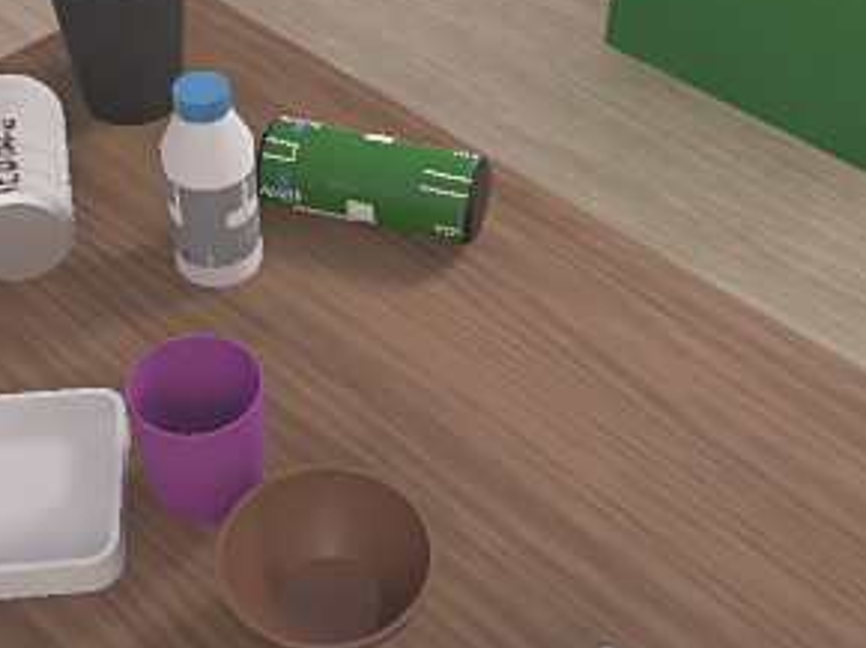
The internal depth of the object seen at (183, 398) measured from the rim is 70 millimetres.
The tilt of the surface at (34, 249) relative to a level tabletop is 90 degrees.
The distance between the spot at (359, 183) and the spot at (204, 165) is 103 millimetres.
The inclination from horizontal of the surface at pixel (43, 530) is 0 degrees.
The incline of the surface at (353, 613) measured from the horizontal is 0 degrees.
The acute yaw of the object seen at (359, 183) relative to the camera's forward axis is 75 degrees.
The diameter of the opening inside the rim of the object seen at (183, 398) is 61 millimetres.
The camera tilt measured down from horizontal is 46 degrees.
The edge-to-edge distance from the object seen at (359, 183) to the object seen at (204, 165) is 15 millimetres.
